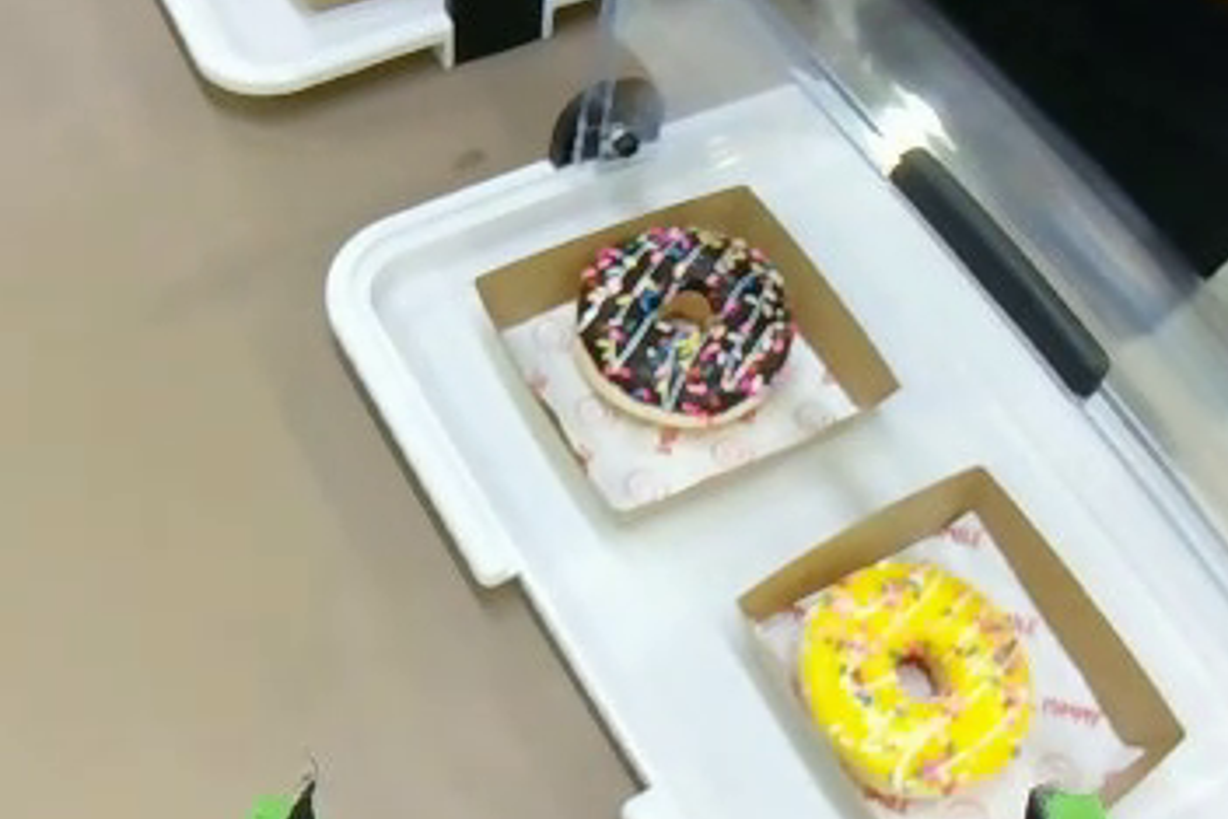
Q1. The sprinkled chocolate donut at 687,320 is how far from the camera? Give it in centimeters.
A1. about 52.9cm

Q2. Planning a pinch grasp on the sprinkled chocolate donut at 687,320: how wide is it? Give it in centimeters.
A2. about 9.0cm

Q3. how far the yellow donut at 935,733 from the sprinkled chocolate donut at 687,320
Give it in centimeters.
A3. about 20.0cm

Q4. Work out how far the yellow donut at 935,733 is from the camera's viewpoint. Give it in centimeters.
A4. about 44.5cm

